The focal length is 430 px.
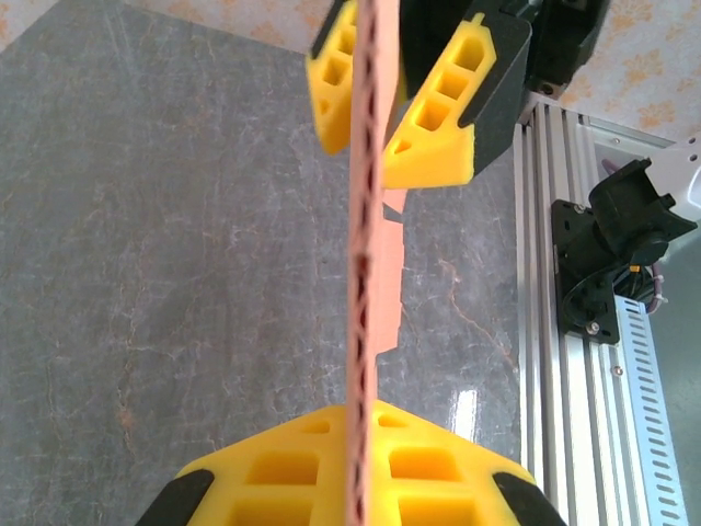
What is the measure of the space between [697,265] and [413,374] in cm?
45.5

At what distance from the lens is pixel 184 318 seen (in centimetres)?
41.7

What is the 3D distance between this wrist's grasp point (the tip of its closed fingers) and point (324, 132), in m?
0.12

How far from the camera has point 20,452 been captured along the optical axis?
13.31 inches

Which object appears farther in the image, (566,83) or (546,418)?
(546,418)

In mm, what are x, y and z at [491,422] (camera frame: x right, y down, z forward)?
(142, 154, 418)

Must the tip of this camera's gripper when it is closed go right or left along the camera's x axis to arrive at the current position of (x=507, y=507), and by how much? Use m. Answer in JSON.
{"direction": "right", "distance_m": 0.020}

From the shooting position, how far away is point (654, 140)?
694 millimetres

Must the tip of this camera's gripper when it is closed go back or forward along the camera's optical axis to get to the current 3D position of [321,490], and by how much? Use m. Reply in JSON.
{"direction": "back", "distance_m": 0.035}

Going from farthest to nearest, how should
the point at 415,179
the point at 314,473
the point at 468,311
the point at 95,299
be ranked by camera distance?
the point at 468,311 > the point at 95,299 > the point at 415,179 > the point at 314,473

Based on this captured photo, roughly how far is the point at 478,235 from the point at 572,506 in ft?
0.99

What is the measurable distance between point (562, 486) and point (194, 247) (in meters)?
0.43

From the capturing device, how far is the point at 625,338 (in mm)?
497

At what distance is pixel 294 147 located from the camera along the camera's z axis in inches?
22.00

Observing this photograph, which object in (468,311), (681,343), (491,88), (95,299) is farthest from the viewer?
(681,343)

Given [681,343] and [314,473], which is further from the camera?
[681,343]

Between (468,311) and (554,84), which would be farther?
(468,311)

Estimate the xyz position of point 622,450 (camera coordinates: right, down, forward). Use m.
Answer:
(0.278, 0.187, 0.427)

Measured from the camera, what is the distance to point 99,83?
556mm

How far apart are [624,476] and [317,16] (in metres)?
0.71

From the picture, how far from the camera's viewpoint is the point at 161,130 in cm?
53.4

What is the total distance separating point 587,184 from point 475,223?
8.20 inches

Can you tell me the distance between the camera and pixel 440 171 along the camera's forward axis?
16.6 cm

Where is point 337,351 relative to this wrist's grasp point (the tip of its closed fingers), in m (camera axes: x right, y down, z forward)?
(-0.008, 0.052, 0.335)

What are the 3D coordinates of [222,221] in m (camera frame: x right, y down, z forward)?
(-0.137, -0.047, 0.481)

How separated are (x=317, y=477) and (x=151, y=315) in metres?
0.39

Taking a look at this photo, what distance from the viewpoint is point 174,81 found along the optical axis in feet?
1.91
